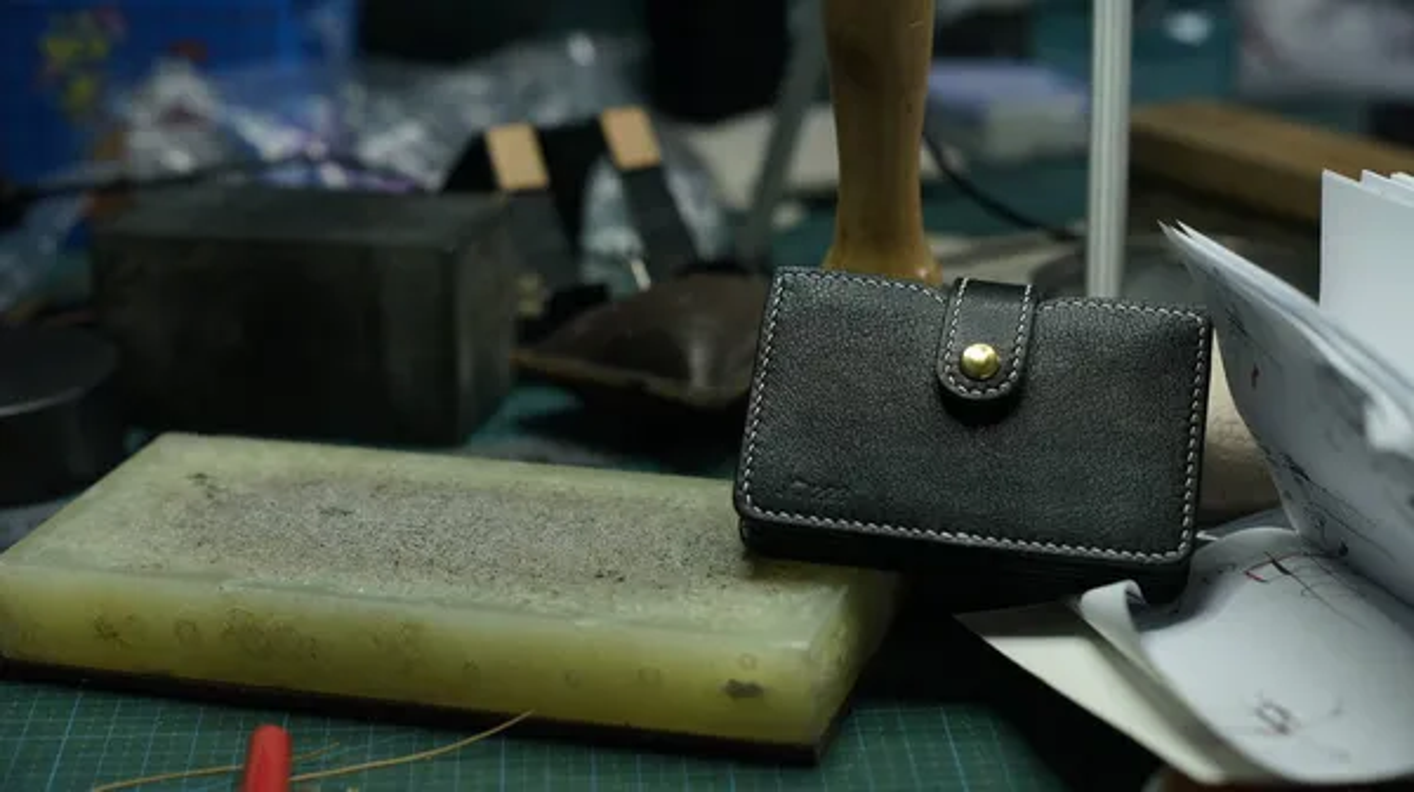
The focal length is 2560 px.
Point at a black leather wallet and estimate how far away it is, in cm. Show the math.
Pixel: (976, 434)
Endpoints: (750, 411), (1198, 453)
Span in pixels = √((1198 - 750)² + (453 - 411)²) = 450 px
True span ≈ 11.1 cm
Depth = focal length · true span / span in pixels = 2560 · 11.1 / 450 = 63.1 cm
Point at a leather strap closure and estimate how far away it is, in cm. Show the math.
Pixel: (986, 340)
Endpoints: (969, 399), (1000, 284)
Span in pixels = √((1000 - 969)² + (399 - 284)²) = 119 px
True span ≈ 3.0 cm
Depth = focal length · true span / span in pixels = 2560 · 3.0 / 119 = 64.5 cm
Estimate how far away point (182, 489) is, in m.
0.70
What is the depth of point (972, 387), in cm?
62.9
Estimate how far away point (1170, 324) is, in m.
0.64
